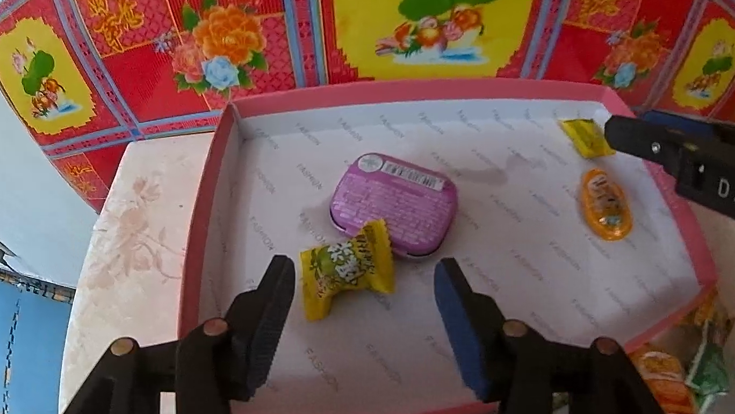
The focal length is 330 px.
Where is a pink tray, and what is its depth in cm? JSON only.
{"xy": [199, 221], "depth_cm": 13.6}
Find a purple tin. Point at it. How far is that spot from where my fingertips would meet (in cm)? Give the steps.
Where the fingertips would meet: pixel (361, 264), depth ≈ 13.1 cm
Purple tin: pixel (395, 205), depth ≈ 15.1 cm
Forward = object depth - fingertip depth = 15.1 - 13.1 = 2.0 cm
Right of the fingertips ≈ 1.6 cm
Down from the fingertips ≈ -2.2 cm
Distance = sqrt(forward^2 + right^2 + down^2) = sqrt(2.0^2 + 1.6^2 + (-2.2)^2) = 3.4 cm
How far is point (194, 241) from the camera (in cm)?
13.0
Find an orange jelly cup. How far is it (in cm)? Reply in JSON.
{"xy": [605, 205], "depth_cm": 14.9}
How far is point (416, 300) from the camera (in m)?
0.14
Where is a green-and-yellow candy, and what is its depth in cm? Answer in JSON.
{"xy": [346, 269], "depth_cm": 13.0}
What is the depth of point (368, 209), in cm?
15.0
